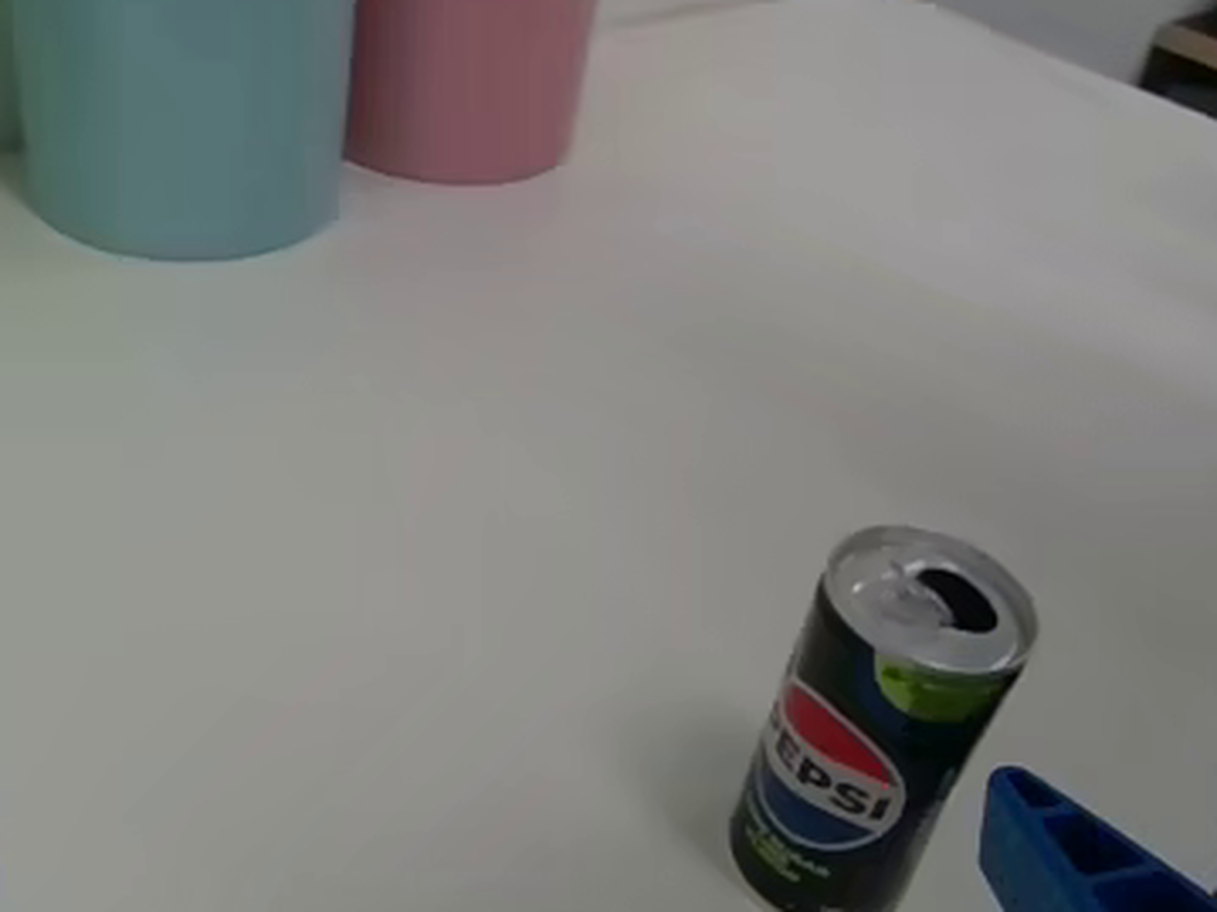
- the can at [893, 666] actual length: 110 millimeters
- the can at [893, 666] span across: 48 millimeters
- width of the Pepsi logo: 37 millimeters
